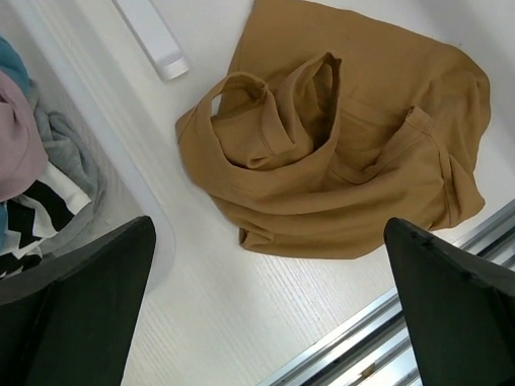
Q1. How much more forward travel do the fingers need to be level with the mauve garment located at (0, 158)?
A1. 0.097 m

Q2. Is the gripper more to the left than the mauve garment located at (0, 158) is?
A2. no

